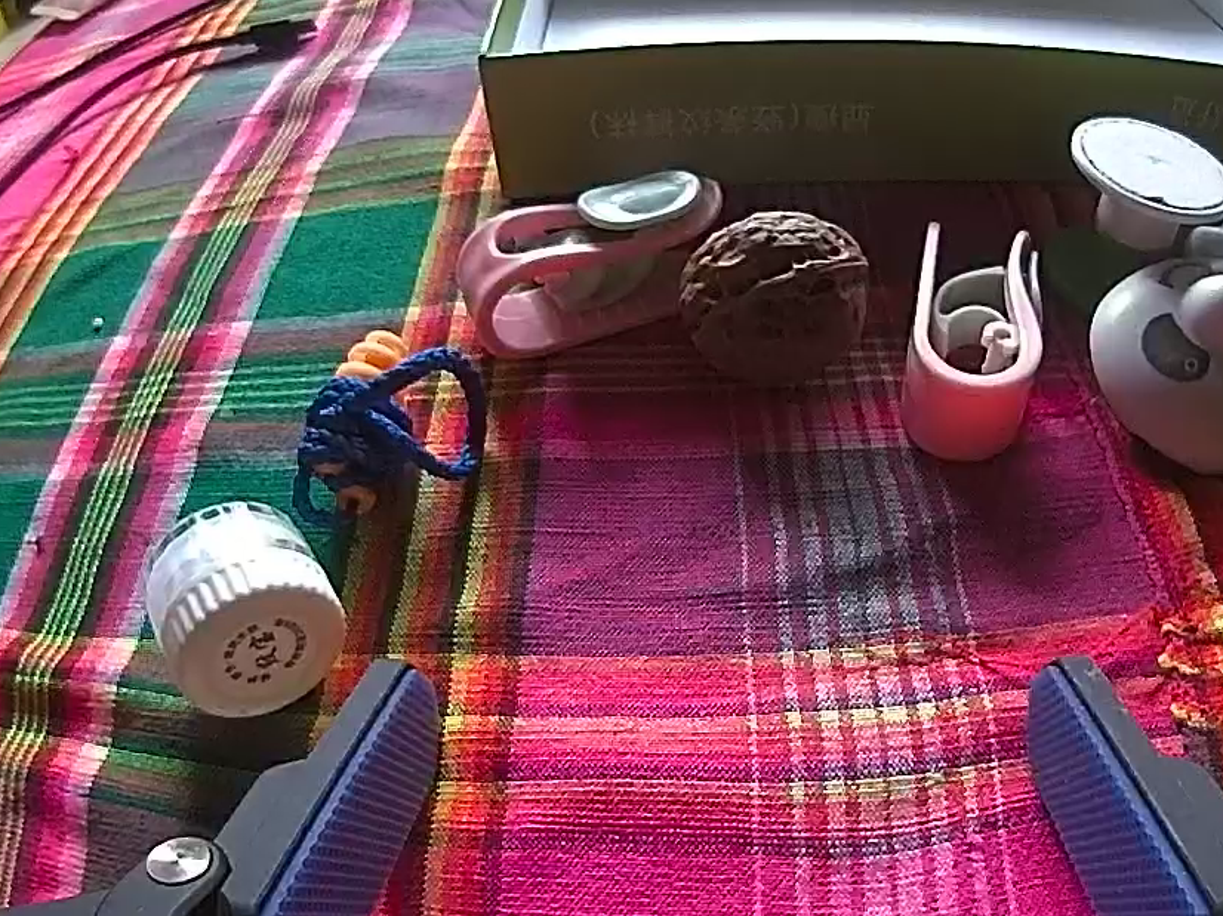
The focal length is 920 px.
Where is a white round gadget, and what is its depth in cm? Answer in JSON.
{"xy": [243, 604], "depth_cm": 10.4}
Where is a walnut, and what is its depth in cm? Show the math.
Location: (770, 284)
Opposite edges: (681, 298), (865, 298)
Span in pixels = 865 − 681 = 184 px
True span ≈ 3.0 cm
Depth = focal length × true span / span in pixels = 920 × 3.0 / 184 = 15.0 cm
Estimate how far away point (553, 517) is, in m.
0.141
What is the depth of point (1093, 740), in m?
0.092
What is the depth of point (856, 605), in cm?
13.1
